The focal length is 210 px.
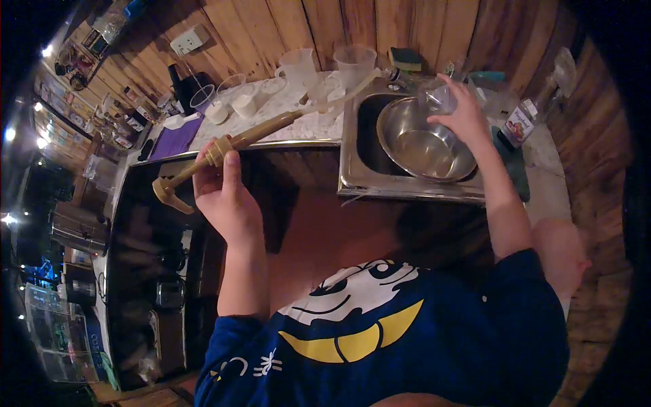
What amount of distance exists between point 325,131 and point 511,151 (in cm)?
52.3

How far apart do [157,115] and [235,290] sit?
99.8 centimetres

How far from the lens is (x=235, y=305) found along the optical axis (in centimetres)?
29.3

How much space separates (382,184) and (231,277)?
1.117 ft

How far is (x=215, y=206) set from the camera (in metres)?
0.216

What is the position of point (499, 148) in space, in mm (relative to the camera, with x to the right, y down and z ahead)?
(468, -174, 389)

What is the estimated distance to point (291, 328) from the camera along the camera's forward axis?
23.1 cm

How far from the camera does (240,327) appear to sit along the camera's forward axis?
0.267 meters

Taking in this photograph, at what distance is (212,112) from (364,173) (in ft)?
1.709

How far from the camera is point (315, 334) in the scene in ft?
0.715

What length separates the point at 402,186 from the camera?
42.6 centimetres

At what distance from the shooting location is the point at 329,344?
0.204 meters

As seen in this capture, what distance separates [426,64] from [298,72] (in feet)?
1.310

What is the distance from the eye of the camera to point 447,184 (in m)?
0.411

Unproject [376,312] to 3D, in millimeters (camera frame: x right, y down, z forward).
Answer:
(66, 122, 232)

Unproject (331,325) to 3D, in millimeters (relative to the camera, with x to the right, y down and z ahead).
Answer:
(9, 138, 231)

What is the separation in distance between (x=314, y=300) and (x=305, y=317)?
0.032 metres

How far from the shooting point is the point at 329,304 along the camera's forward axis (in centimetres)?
26.3
